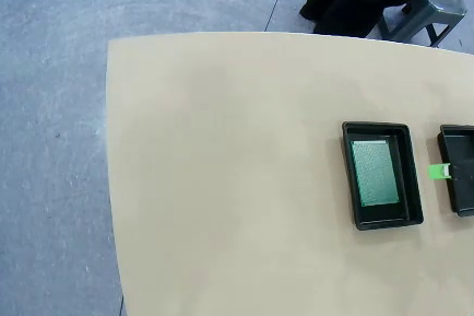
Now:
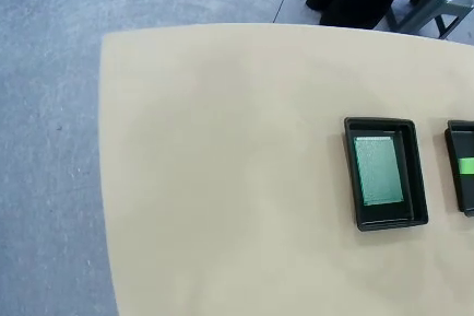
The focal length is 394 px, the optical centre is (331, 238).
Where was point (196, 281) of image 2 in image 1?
[200, 279]
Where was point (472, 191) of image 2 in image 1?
[464, 193]
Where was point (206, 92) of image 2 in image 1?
[210, 97]
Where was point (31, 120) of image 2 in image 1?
[29, 127]
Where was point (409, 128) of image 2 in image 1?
[403, 132]
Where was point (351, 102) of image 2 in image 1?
[348, 107]
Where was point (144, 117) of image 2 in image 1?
[150, 121]
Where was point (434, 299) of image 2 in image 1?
[429, 296]
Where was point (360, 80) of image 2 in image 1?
[357, 86]
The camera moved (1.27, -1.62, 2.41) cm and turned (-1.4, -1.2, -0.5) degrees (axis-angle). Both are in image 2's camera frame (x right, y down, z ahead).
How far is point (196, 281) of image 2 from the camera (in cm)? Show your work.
Match in image 1: (200, 279)
Lens distortion: too large to triangulate
Depth ≈ 54.0 cm
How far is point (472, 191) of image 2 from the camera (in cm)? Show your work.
Match in image 1: (464, 193)
Lens distortion: too large to triangulate
Depth ≈ 75.9 cm
